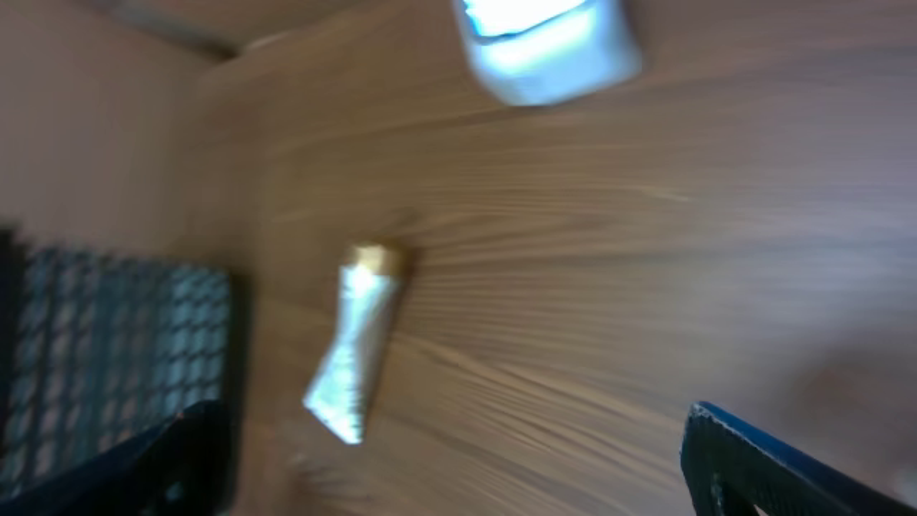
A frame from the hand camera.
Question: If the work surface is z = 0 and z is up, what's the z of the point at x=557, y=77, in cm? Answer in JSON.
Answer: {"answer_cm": 2.8}

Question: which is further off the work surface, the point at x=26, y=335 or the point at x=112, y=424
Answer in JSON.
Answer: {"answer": "point at x=26, y=335"}

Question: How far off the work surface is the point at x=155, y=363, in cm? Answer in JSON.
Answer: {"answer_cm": 12.1}

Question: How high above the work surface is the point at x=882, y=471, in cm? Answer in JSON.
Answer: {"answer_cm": 0.0}

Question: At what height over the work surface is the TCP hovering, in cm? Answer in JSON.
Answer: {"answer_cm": 24.2}

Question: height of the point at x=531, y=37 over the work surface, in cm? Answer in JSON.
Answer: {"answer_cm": 6.1}

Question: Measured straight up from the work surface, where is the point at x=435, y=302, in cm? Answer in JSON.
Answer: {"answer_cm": 0.0}

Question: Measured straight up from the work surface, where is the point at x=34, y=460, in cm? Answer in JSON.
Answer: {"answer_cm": 21.8}

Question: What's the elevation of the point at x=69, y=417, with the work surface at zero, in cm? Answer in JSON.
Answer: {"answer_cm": 19.5}

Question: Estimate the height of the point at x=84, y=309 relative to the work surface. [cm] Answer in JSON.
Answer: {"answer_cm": 19.5}

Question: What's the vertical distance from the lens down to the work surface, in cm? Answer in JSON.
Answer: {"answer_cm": 31.7}

